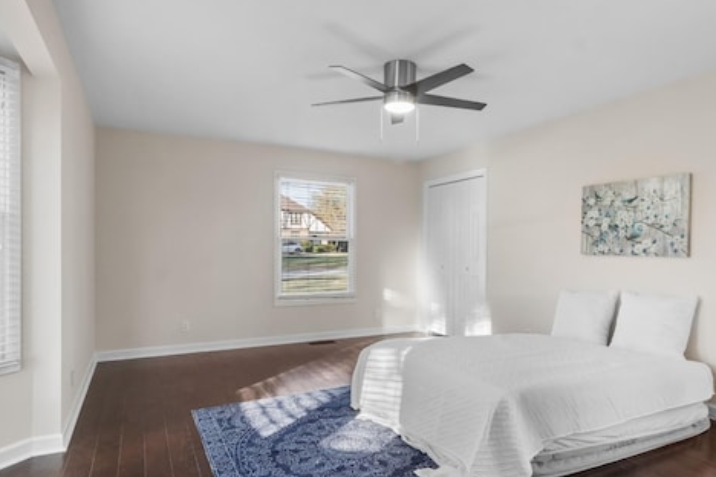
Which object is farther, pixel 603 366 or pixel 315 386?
pixel 315 386

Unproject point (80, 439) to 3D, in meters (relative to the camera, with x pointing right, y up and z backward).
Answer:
(-1.75, -1.28, -2.91)

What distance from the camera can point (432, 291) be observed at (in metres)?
6.42

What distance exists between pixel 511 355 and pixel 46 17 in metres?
3.31

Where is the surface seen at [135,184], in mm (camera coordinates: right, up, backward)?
(-2457, 592, -5203)

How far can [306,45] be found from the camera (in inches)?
119

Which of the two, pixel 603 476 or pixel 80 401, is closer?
pixel 603 476

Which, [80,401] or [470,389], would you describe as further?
[80,401]

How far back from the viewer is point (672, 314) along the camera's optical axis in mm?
3233

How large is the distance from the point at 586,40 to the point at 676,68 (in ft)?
3.12

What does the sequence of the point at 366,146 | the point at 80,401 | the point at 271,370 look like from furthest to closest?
the point at 366,146
the point at 271,370
the point at 80,401

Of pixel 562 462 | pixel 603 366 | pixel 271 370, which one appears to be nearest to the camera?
pixel 562 462

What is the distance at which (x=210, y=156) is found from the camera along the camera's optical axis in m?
5.54

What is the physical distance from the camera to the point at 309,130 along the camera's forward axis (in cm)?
509

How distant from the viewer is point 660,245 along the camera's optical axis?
3.51 meters

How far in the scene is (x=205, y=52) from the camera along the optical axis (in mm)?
3207

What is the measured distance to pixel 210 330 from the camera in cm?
547

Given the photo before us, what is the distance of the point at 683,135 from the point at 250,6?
327cm

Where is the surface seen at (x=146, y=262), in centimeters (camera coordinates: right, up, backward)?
(-237, -28, -522)

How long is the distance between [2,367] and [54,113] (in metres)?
1.48

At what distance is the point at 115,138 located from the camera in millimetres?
5141

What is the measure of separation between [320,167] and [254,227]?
3.89ft

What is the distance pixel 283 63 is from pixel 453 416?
2.62 m
